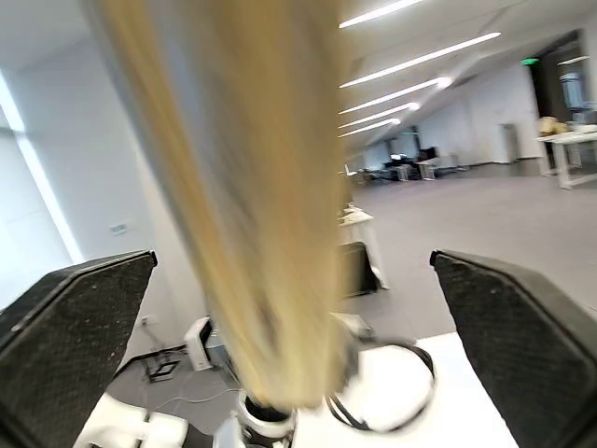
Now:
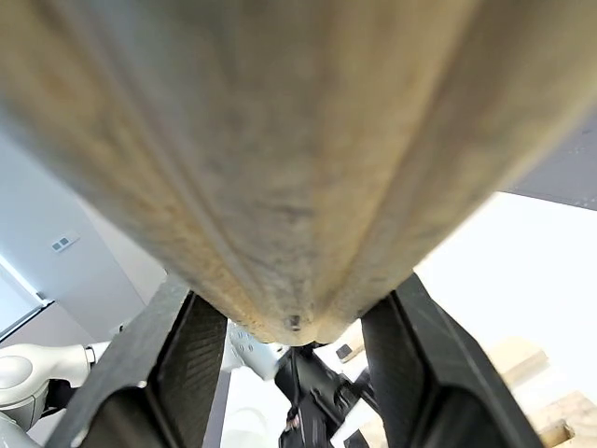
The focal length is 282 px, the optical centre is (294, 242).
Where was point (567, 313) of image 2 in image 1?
out of view
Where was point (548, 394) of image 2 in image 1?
out of view
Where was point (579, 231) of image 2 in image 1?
out of view
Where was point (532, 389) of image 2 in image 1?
out of view
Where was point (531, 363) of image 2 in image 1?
out of view
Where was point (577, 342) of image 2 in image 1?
out of view
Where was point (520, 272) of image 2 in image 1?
out of view
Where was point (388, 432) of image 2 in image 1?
out of view
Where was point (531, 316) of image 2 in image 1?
out of view
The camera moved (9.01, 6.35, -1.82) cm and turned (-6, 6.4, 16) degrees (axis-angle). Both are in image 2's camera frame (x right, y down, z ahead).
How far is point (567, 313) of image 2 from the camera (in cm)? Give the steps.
In image 1: out of view, so can't triangulate
Estimated depth ≈ 33.5 cm
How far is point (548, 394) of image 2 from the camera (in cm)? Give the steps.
In image 1: out of view, so can't triangulate
Estimated depth ≈ 28.3 cm
